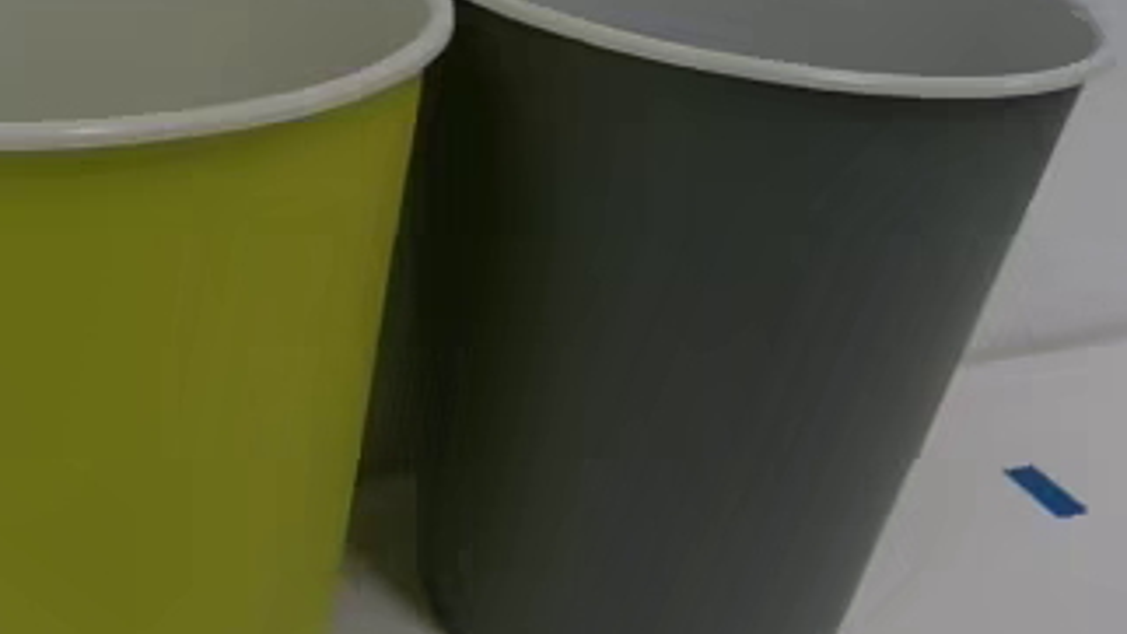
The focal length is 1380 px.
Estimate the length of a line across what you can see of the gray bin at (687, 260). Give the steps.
True span ≈ 16.7 cm
Edges: (421, 302), (981, 302)
Apparent span = 981 - 421 = 560 px
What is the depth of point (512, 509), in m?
0.43
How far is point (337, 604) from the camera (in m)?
0.49
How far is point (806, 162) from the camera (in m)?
0.33
